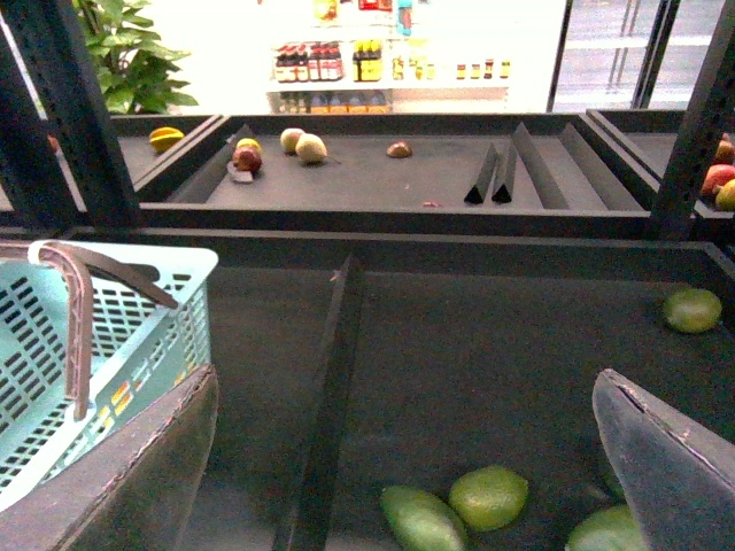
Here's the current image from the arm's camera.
1. What distance along the pointing axis separates the jaws from the lemon near (488, 496)?
Something like 20.6 cm.
2. Report the horizontal and vertical correction that brings the gripper in line with the lemon near (488, 496).
Jog 11.0 cm right and 33.8 cm down.
